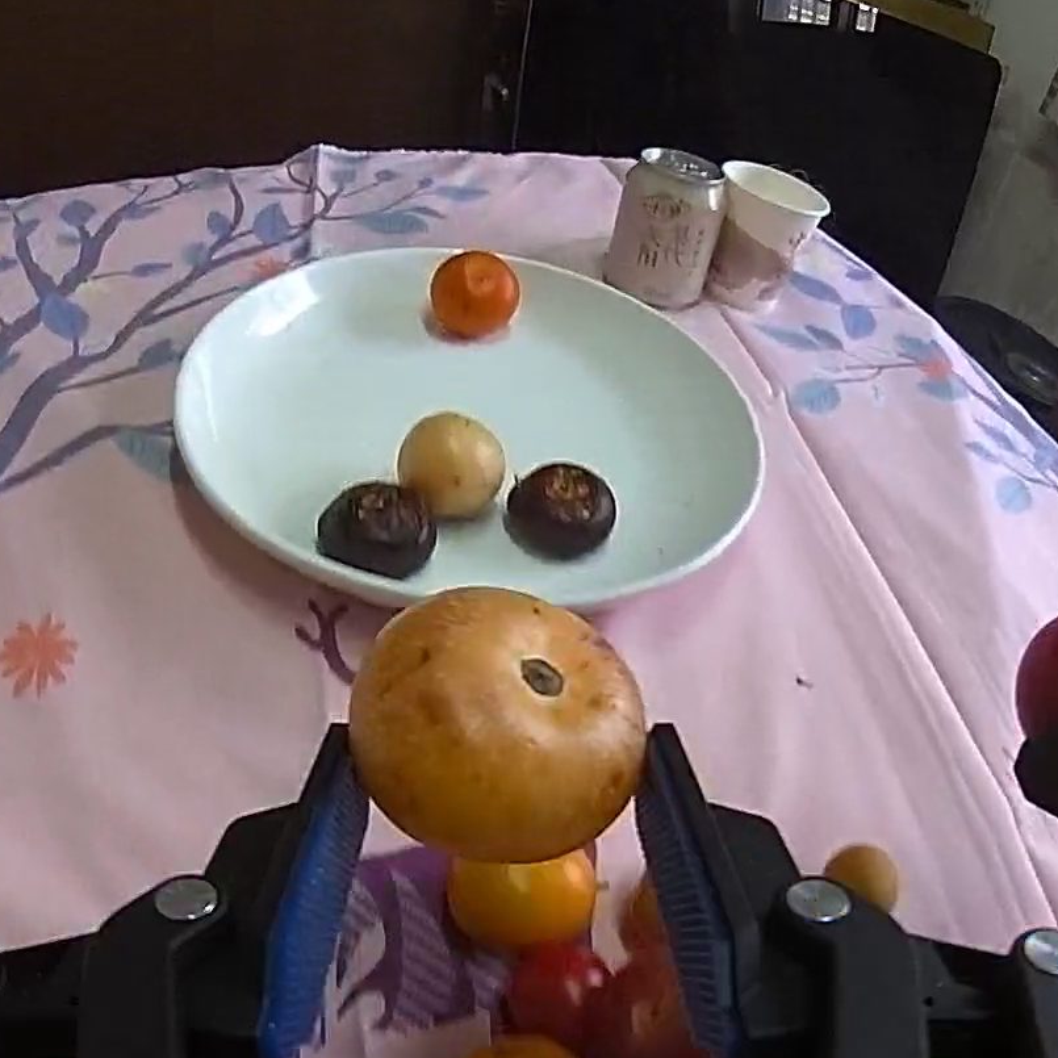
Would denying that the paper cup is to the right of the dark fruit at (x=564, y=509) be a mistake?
yes

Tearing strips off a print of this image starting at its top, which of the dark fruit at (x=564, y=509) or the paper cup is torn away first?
the paper cup

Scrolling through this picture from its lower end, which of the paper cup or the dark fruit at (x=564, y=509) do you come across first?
the dark fruit

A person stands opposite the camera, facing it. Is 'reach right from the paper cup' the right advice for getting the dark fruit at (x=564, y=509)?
yes

